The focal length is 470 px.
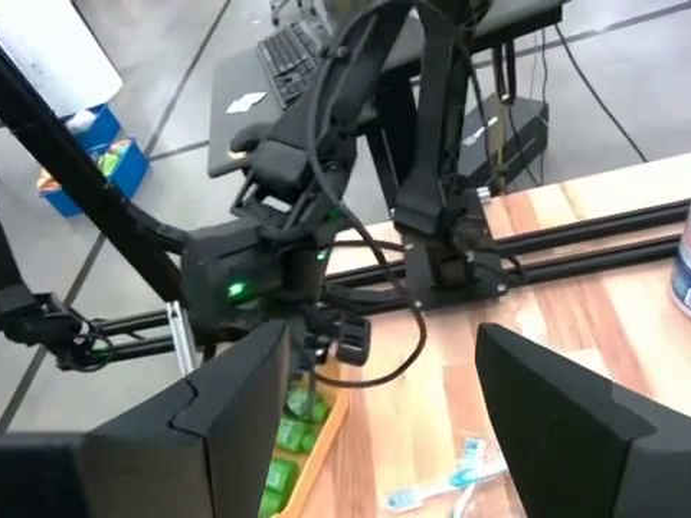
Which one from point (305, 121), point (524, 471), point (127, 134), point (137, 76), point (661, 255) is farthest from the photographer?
point (137, 76)

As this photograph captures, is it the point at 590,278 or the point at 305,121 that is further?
the point at 590,278

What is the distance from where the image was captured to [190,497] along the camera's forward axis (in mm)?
56

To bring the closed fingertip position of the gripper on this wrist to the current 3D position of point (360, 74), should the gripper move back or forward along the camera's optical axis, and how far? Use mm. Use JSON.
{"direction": "forward", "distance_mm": 265}

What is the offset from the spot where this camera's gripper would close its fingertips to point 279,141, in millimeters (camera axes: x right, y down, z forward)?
(-62, -113, 264)

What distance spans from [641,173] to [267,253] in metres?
0.586

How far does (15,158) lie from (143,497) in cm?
474.1

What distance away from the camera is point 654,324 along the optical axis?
1.715ft

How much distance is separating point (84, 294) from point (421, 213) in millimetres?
2316

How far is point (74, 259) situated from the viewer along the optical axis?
2.588m

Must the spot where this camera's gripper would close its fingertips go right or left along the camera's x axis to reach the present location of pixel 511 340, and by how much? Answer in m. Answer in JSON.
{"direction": "right", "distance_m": 0.024}

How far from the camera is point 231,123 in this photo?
1.029 metres

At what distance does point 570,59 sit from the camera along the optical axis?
245.2 cm

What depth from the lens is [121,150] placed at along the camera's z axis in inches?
113.12

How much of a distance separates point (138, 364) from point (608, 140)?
7.092 ft

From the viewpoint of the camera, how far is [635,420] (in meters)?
0.063

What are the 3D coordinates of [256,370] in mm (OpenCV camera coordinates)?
(-15, 19, 79)

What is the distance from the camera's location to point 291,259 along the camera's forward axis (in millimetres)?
393

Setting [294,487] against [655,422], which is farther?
[294,487]

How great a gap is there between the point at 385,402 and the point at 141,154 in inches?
113.18

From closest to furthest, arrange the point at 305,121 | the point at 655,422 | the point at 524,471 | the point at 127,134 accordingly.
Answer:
the point at 655,422
the point at 524,471
the point at 305,121
the point at 127,134

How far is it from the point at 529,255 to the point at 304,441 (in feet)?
1.237

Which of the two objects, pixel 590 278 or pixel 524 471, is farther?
pixel 590 278

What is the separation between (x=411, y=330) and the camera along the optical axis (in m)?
0.615

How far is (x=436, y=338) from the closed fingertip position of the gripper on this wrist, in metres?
0.504

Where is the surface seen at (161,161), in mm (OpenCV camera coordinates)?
(-1170, -619, 2959)

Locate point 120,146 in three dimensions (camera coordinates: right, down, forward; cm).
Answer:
(-141.6, -71.0, 290.8)
